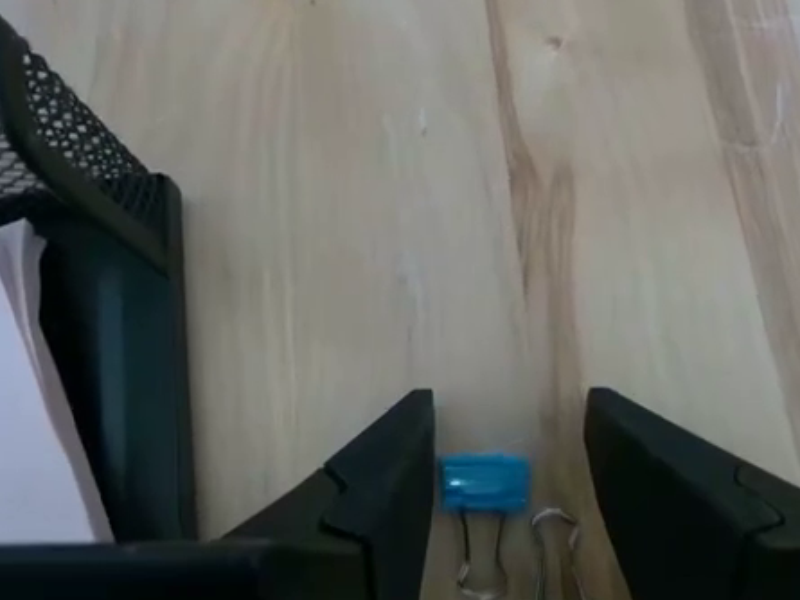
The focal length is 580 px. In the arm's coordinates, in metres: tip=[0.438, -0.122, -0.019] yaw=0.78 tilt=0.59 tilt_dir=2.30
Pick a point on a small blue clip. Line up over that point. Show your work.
Small blue clip: at (484, 478)
Spot straight below the gripper: (502, 411)
Error right in the picture ≈ -0.003 m
Error up in the picture ≈ -0.012 m
Picture right, in the arm's axes = (cos(yaw), sin(yaw)) = (cos(0.78), sin(0.78)) = (0.711, 0.703)
Picture up, in the arm's axes = (-sin(yaw), cos(yaw)) = (-0.703, 0.711)
Move = error right * picture right + error up * picture up = -0.003 * (0.711, 0.703) + (-0.012) * (-0.703, 0.711) = (0.006, -0.011) m
Target = tip + move = (0.438, -0.122) + (0.006, -0.011) = (0.444, -0.133) m
Distance to move = sqrt(0.006^2 + (-0.011)^2) = 0.013 m
Lined up before moving (within 0.02 m)? 0.013 < 0.02, so yes
